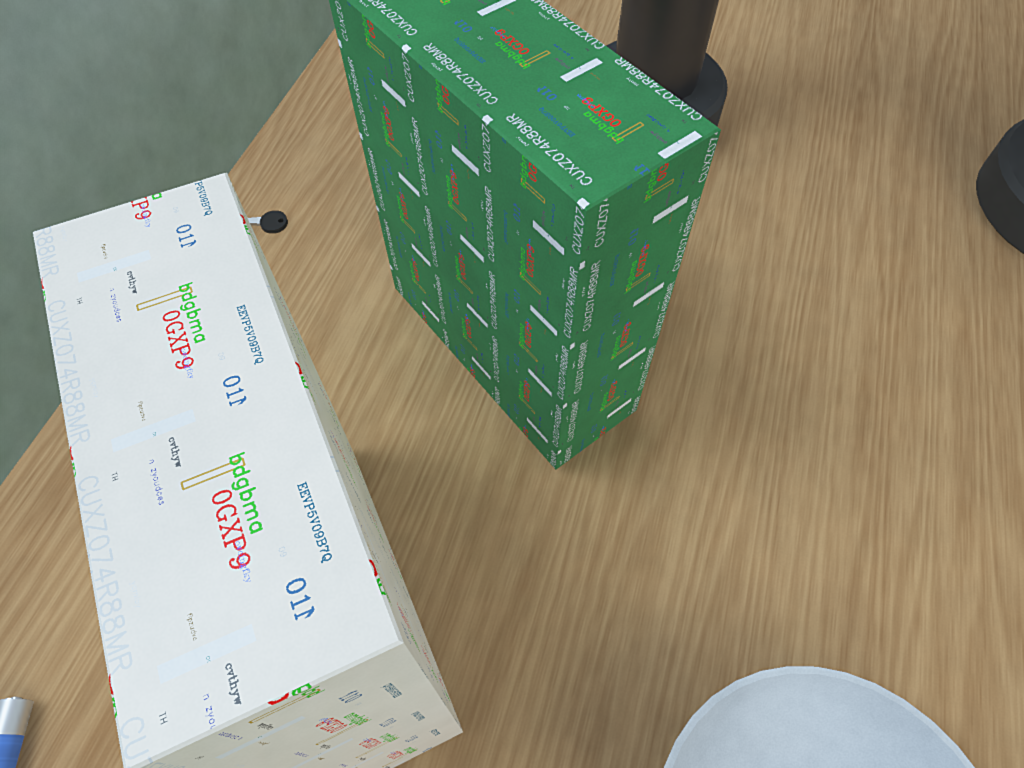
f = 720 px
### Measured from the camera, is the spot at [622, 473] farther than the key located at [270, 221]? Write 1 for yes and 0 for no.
0

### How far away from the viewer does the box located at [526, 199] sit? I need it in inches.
Roughly 10.1 inches.

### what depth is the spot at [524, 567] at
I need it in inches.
Roughly 14.7 inches.

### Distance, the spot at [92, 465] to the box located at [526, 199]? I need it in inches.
Roughly 6.3 inches.

